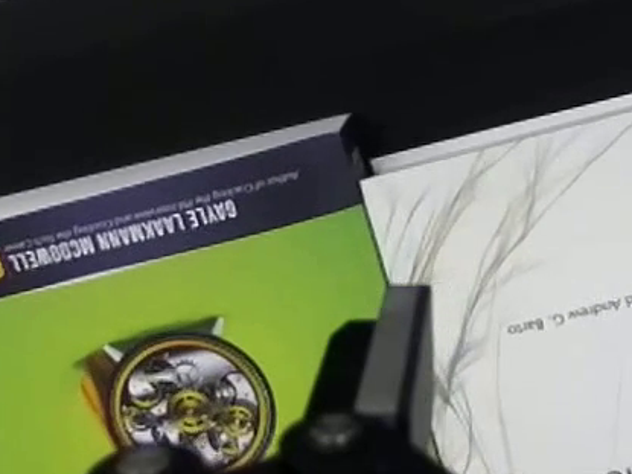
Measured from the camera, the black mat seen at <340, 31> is forty-three centimetres away.
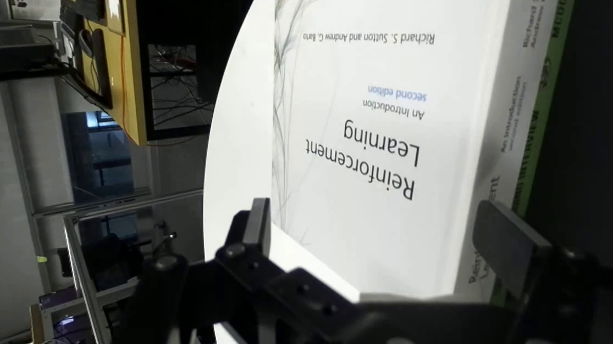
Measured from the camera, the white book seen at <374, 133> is twenty-two centimetres away.
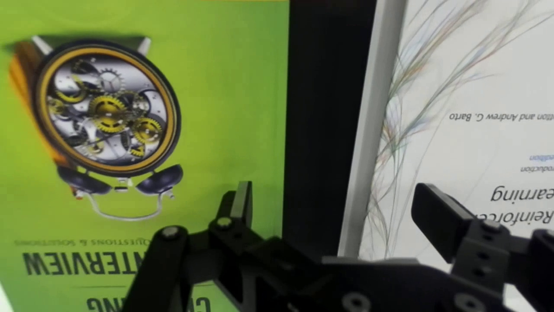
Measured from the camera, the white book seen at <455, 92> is seventeen centimetres away.
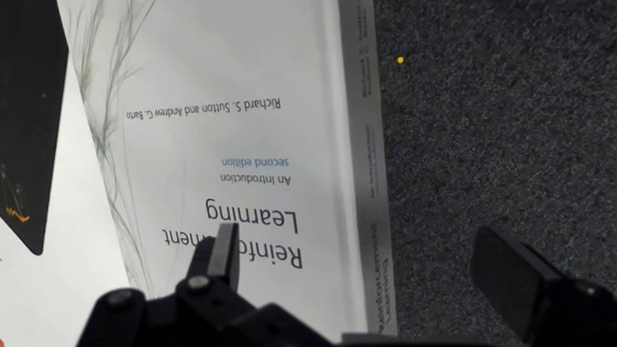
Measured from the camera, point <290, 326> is nine centimetres away.
